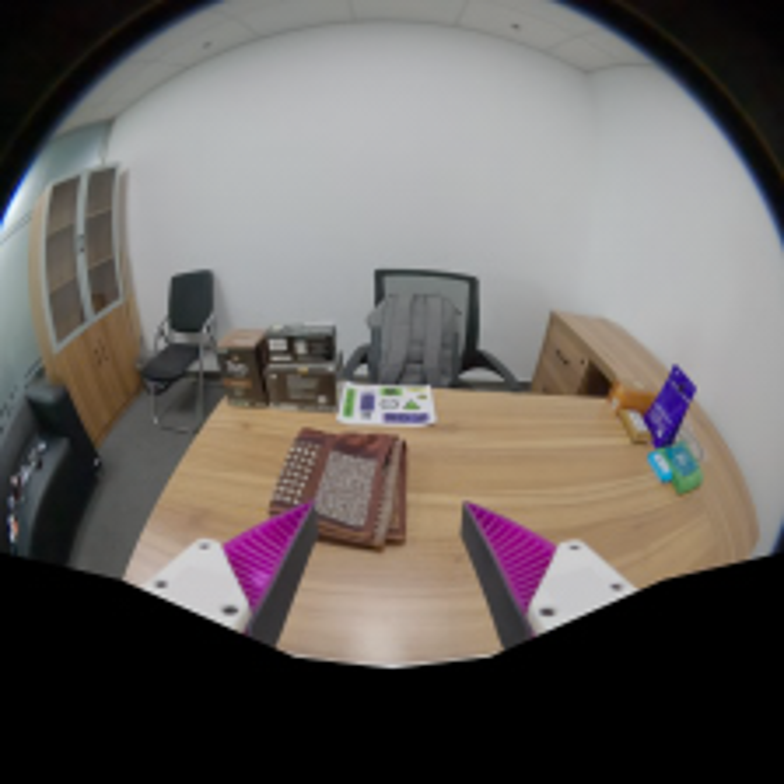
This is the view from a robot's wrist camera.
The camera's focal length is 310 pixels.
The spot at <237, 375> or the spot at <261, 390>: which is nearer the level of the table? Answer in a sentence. It's the spot at <261, 390>.
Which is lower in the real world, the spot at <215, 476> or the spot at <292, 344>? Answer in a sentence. It's the spot at <215, 476>.
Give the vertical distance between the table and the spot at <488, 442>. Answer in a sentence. It's 0.000 m up.
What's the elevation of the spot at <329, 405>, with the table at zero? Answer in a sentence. It's 0.018 m up.
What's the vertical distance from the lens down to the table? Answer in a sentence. The camera is at 0.388 m.
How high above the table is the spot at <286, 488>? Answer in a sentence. Its height is 0.041 m.
